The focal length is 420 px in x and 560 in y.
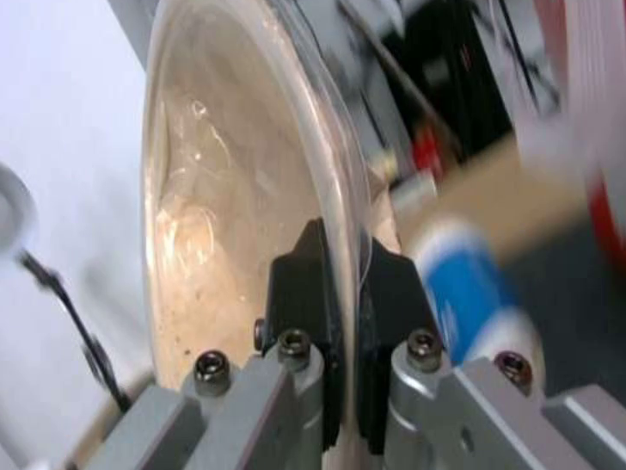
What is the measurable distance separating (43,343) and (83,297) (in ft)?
0.640

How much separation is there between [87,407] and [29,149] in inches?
21.68

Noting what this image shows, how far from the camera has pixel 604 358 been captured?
0.261 meters

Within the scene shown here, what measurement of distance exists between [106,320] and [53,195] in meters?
0.249

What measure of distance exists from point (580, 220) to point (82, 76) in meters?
0.793

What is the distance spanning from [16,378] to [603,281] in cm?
131.7

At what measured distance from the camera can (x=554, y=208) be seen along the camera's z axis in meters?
0.385

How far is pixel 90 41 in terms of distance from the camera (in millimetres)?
727

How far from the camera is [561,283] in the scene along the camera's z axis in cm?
31.9

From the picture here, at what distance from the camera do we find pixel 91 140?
0.801 metres

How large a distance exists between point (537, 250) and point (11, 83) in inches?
35.91

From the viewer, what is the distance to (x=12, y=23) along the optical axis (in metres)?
0.737

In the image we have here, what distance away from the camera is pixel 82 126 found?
2.596 feet

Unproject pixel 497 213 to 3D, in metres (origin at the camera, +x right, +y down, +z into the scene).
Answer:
(0.190, -0.017, 0.434)

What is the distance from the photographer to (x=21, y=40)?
0.747m

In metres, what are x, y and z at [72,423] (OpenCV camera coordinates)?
(-0.668, 0.394, 1.132)

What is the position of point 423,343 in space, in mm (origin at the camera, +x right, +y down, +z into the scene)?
(25, 18, 95)

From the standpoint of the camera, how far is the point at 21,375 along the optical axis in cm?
109.4
